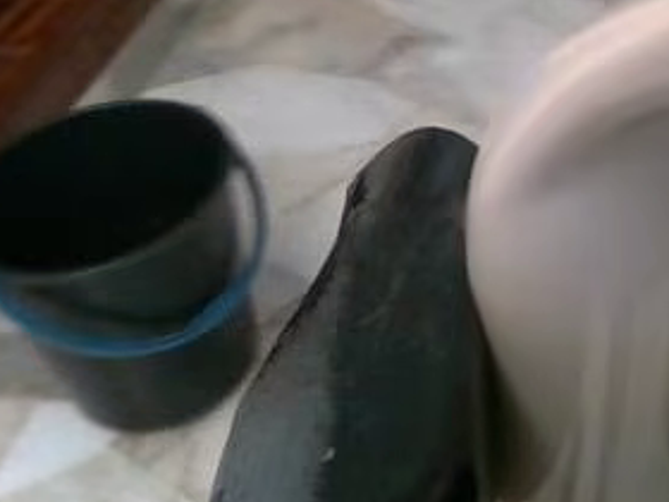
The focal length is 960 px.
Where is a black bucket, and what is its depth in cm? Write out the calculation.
Location: (146, 261)
Endpoints: (34, 343), (245, 155)
Size in the image = √((245 − 34)² + (343 − 155)²) = 283 px
Actual size ≈ 26.8 cm
Depth = focal length × actual size ÷ size in the image = 960 × 26.8 ÷ 283 = 90.9 cm
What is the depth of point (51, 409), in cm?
109.3
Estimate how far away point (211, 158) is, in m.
1.07
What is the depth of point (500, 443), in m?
0.07
